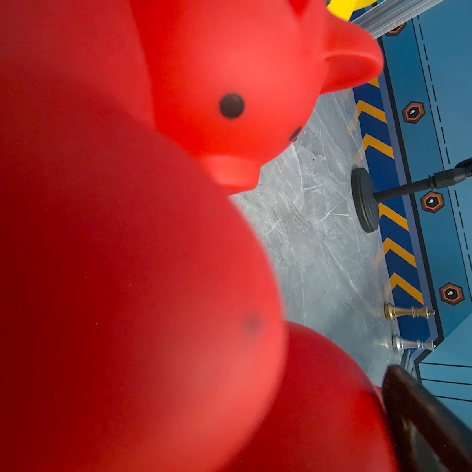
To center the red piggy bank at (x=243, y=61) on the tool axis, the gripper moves 0.5 centimetres left and 9.4 centimetres up.
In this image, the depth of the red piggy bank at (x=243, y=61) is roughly 7.1 centimetres.
